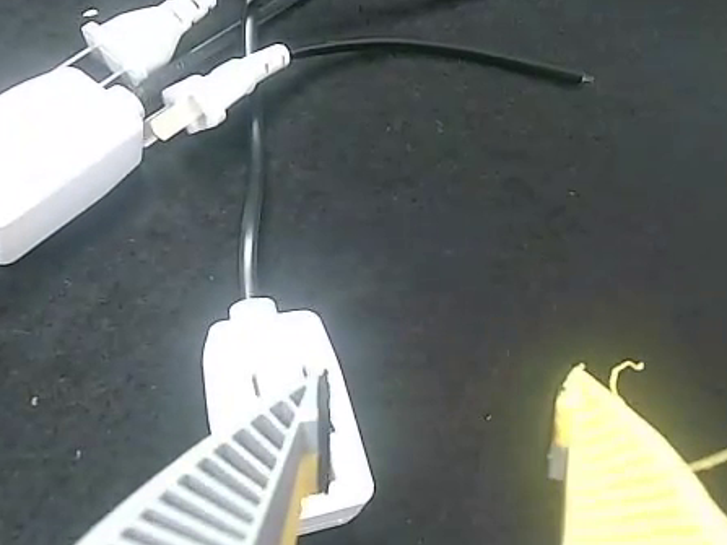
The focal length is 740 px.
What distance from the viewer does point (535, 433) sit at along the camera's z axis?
0.209 meters

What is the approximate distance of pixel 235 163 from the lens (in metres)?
0.223

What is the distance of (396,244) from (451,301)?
0.024 m

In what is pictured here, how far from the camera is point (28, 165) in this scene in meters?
0.183

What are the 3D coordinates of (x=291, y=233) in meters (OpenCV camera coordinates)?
(-0.021, -0.011, 0.218)

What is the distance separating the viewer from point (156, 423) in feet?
0.601

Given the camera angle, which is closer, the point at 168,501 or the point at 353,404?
the point at 168,501

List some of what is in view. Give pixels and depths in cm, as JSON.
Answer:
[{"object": "small white corded socket", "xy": [257, 365], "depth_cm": 17.4}, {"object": "white outlet block", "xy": [13, 168], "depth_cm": 18.1}]

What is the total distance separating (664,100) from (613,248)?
0.084 meters

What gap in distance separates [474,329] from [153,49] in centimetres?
12.6

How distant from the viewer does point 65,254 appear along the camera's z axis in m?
0.197

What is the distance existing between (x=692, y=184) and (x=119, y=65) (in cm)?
20.6

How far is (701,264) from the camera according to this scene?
25.9cm

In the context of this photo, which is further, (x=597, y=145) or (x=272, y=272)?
(x=597, y=145)

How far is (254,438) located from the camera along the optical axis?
4.14 inches

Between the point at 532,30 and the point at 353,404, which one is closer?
the point at 353,404

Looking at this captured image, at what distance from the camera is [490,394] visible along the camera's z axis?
0.691 ft

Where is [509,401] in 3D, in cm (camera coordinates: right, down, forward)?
(4.2, 3.7, 21.2)
